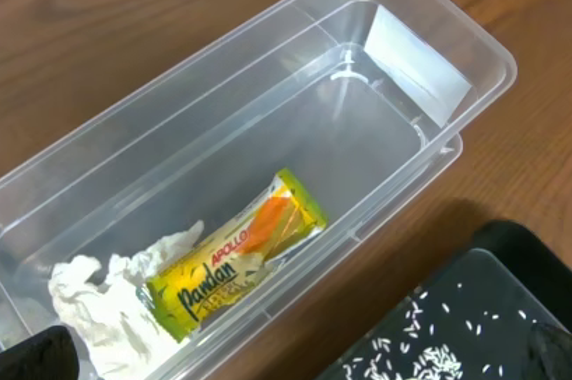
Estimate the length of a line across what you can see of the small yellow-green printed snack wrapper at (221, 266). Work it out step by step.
Real span: about 13.1 cm
Edge pixels: (158, 319), (308, 195)
Span in the image = sqrt((308 - 158)^2 + (319 - 195)^2) = 195 px
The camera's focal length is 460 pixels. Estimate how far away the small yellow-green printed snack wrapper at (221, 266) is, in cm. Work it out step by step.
Depth = focal length * real span / span in the image = 460 * 13.1 / 195 = 30.9 cm
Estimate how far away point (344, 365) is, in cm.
29.8
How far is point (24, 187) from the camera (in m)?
0.24
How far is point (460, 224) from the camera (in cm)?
34.6
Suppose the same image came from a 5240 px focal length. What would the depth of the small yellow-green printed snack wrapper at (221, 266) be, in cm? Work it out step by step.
Depth = focal length * real span / span in the image = 5240 * 13.1 / 195 = 352.0 cm
